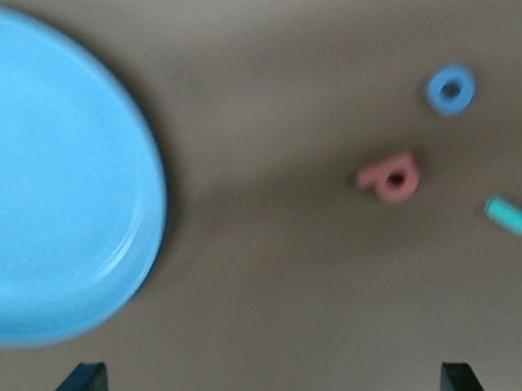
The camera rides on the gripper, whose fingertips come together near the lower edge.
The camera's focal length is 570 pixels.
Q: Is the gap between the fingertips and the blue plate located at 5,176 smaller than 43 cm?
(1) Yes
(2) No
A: 1
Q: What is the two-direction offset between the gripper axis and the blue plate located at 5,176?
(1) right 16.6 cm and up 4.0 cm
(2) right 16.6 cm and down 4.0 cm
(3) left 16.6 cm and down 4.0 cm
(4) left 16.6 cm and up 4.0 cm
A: 4
